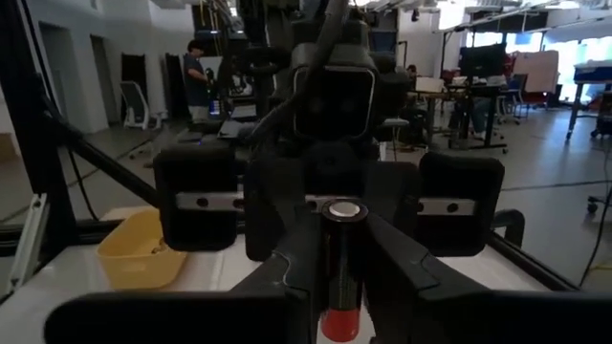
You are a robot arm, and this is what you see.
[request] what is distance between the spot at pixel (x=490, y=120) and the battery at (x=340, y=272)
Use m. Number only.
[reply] 4.98
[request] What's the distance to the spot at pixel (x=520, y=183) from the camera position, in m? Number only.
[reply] 3.16
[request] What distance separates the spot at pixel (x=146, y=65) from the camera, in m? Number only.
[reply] 4.91
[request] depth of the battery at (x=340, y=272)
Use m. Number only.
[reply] 0.09
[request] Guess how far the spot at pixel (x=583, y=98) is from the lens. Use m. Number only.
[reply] 4.73
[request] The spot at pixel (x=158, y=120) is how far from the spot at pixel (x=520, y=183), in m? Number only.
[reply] 4.79
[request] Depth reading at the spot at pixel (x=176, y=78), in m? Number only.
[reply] 4.98
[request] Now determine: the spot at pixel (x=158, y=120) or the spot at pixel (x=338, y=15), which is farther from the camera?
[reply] spot at pixel (x=158, y=120)
